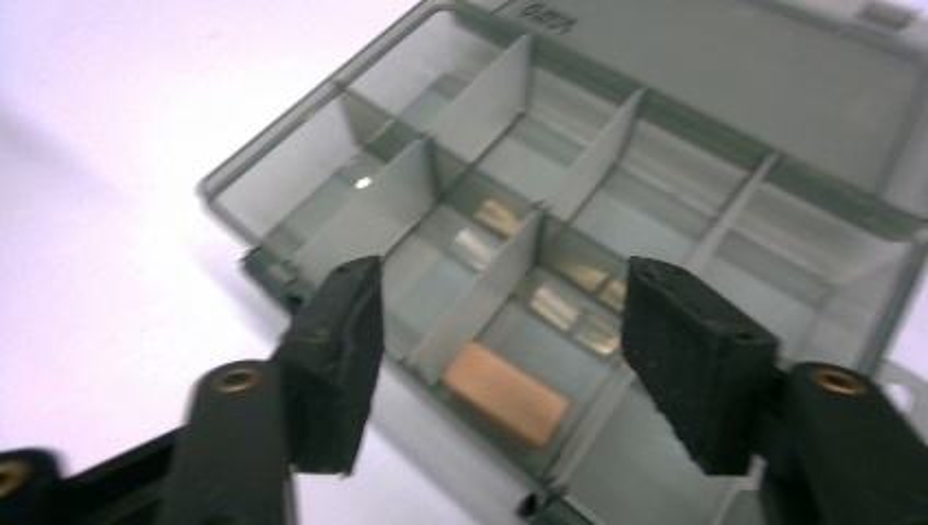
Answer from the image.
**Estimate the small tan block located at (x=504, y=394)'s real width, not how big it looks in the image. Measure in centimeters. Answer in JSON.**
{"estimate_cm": 1.7}

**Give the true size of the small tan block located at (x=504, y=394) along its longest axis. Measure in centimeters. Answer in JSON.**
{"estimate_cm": 3.8}

